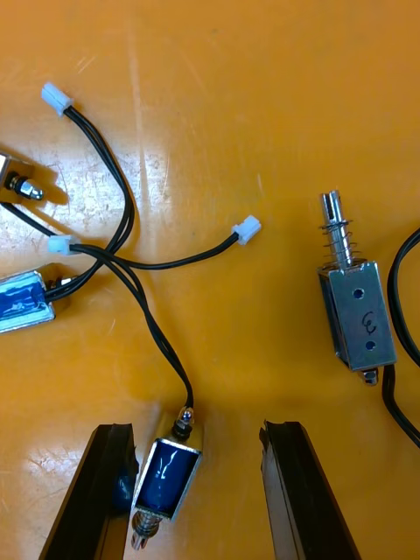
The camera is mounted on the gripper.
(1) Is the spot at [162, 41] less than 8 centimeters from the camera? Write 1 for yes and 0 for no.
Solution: 0
